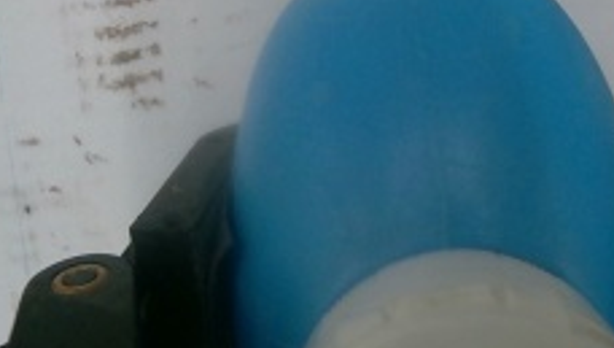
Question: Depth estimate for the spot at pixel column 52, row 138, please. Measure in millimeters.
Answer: about 277 millimeters

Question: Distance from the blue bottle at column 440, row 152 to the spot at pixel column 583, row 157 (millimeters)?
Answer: about 21 millimeters

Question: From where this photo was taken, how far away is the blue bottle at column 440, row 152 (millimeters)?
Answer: about 78 millimeters

